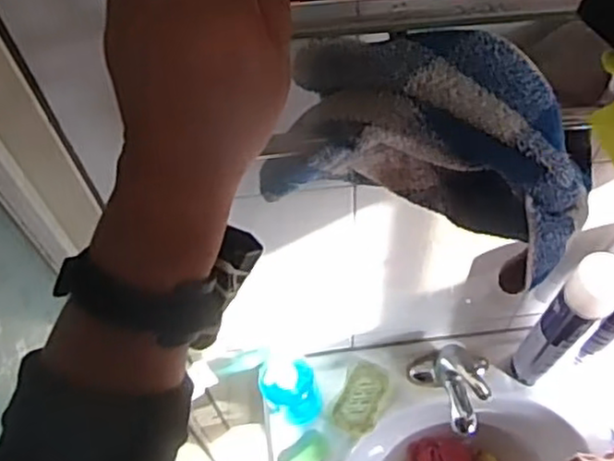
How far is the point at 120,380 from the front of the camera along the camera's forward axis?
366mm

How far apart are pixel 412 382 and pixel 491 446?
0.567 ft

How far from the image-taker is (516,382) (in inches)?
40.43

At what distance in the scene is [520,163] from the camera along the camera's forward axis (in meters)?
0.418

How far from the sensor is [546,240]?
447mm

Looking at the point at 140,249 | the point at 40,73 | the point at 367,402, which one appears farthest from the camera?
the point at 367,402

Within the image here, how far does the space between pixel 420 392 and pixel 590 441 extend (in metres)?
0.256

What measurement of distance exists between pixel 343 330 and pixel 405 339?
9.6 centimetres

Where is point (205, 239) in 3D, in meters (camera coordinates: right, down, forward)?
(-0.048, 0.005, 0.337)

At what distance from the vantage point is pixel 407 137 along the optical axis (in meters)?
0.431

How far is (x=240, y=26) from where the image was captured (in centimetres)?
31.7

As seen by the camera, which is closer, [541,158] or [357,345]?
[541,158]

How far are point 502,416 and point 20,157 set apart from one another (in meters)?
0.780

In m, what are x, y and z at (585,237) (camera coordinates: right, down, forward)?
(0.366, 0.009, 0.889)

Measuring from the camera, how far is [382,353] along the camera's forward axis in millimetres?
1041

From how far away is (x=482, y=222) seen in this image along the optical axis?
49.4 centimetres

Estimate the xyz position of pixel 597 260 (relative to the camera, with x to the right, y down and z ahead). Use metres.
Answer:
(0.325, 0.034, 0.755)

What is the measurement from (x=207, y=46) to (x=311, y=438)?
80.4 cm

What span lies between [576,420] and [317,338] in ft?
1.327

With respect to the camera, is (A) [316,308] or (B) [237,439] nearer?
(A) [316,308]

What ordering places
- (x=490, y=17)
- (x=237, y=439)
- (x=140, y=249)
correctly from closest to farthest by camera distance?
1. (x=140, y=249)
2. (x=490, y=17)
3. (x=237, y=439)

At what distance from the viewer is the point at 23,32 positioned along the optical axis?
1.672 feet

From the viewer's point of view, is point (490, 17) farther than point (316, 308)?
No
